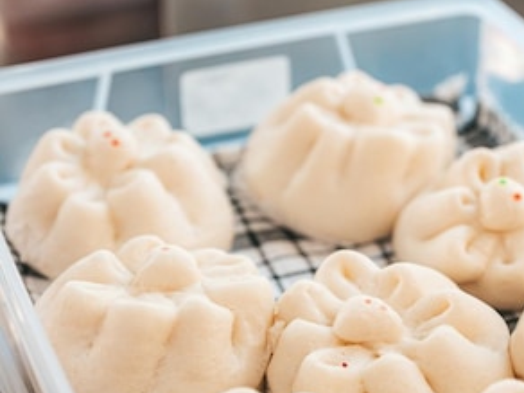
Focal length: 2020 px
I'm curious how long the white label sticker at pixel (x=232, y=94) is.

Approximately 5.2 cm.

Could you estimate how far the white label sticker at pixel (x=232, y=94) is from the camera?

Approximately 91.7 cm.

